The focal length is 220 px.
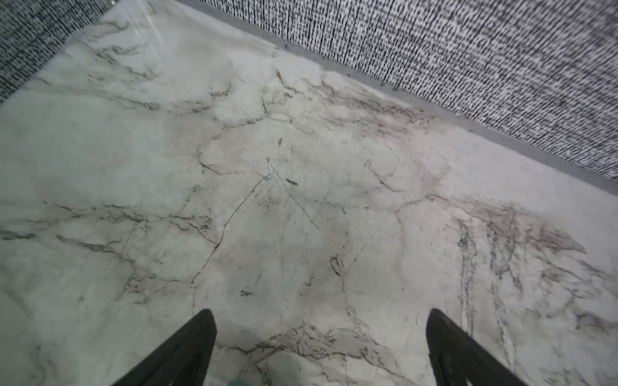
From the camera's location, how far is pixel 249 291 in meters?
0.13

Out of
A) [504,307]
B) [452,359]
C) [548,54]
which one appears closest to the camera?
[452,359]

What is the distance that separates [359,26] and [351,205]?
152 mm

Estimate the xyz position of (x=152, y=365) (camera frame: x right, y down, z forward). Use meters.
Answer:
(-0.046, 0.048, 0.065)

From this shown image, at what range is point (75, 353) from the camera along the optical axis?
0.11m

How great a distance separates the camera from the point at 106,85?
0.529ft

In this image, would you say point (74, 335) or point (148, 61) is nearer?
point (74, 335)

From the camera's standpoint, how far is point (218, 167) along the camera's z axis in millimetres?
149

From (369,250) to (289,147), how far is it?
87 mm

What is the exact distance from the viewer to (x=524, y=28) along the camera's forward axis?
0.15m

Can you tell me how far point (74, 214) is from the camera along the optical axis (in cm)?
13.2

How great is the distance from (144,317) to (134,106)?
0.13 metres

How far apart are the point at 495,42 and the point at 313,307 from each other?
0.23m

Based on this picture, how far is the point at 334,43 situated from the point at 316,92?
2.65 inches

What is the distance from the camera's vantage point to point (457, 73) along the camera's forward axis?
7.48 inches

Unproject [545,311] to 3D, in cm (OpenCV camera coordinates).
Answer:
(15.7, 7.4, 13.7)

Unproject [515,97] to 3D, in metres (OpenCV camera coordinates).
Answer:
(0.183, -0.079, 0.187)

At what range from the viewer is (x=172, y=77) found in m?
0.17

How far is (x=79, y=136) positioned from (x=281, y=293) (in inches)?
6.39

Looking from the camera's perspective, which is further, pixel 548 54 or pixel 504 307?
pixel 548 54

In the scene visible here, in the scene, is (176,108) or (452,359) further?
(176,108)

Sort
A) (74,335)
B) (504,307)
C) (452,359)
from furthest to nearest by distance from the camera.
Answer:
(504,307)
(74,335)
(452,359)

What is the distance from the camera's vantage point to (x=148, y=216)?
13.6 cm
